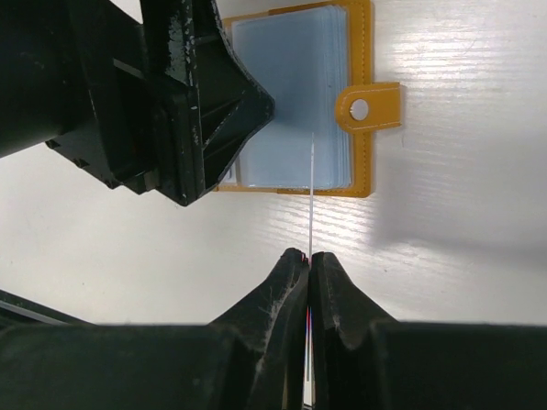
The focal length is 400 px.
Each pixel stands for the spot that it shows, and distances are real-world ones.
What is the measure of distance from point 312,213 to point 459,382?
0.676 feet

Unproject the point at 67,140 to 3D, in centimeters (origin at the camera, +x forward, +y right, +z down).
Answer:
(16.2, -7.9, -2.5)

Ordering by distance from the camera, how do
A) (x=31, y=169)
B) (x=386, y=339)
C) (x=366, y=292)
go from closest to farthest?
(x=386, y=339), (x=366, y=292), (x=31, y=169)

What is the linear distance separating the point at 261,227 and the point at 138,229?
109mm

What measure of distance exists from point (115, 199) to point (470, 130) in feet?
0.841

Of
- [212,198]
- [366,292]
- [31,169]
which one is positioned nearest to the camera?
[366,292]

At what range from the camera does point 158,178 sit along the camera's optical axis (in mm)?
166

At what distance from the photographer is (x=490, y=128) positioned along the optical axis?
18.1cm

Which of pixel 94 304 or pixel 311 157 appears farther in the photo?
pixel 94 304

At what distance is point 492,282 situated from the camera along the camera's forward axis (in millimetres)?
194

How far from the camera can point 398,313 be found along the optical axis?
0.223 meters

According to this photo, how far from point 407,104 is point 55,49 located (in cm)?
15.3

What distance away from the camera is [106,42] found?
0.418 ft

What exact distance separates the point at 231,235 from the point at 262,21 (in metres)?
0.133

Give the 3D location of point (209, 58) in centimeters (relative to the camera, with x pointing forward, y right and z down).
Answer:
(16.1, -2.5, -5.8)

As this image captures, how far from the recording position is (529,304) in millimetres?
188

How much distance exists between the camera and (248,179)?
0.242 metres

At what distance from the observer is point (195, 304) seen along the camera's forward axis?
300mm

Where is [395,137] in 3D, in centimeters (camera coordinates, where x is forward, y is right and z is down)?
(20.4, 6.5, -3.6)

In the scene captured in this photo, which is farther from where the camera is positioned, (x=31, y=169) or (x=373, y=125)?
(x=31, y=169)

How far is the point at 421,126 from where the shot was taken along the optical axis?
19.7 centimetres

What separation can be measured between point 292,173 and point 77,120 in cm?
11.3

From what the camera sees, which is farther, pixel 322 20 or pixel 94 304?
pixel 94 304
